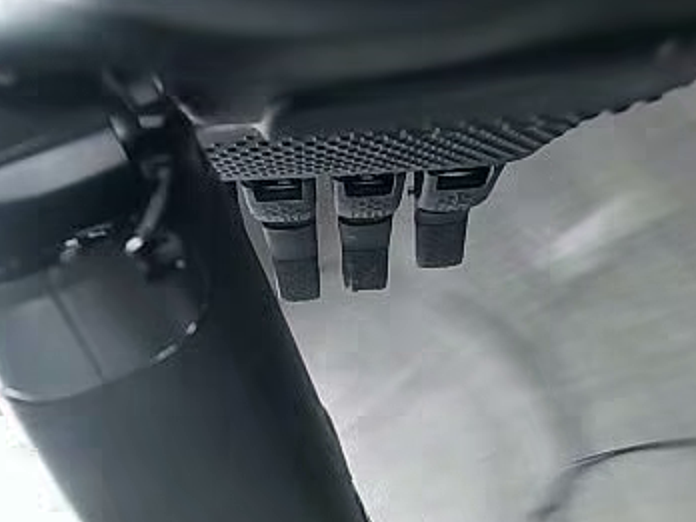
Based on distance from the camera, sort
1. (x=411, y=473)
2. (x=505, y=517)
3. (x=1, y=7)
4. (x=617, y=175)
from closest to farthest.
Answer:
(x=1, y=7) < (x=617, y=175) < (x=505, y=517) < (x=411, y=473)

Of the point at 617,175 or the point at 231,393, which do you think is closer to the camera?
the point at 231,393

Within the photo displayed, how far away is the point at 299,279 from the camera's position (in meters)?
0.189

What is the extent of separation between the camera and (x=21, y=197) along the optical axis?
5.7cm

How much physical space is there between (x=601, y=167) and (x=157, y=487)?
0.705 metres

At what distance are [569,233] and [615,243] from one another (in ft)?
0.174

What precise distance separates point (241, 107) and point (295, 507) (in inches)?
1.67

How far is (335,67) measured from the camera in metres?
0.060

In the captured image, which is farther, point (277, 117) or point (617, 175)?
point (617, 175)

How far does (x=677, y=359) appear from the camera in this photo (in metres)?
0.636

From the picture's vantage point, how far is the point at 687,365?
2.066 ft

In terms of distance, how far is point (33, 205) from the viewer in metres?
0.058

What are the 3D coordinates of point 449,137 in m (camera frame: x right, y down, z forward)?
(0.015, -0.018, 0.093)

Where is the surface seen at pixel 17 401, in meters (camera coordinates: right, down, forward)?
(-0.032, 0.014, 0.055)

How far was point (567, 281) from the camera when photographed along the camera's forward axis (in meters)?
0.721

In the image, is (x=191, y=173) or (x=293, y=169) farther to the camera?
(x=293, y=169)

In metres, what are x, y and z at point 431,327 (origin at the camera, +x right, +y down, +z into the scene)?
(0.120, 0.099, 0.885)

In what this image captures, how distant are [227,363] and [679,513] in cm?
72.6

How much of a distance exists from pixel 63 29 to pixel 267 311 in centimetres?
3.3

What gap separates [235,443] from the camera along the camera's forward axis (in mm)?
58

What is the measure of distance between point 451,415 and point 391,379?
0.409 feet

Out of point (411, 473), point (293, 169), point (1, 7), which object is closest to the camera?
point (1, 7)

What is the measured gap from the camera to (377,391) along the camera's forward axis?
989 millimetres
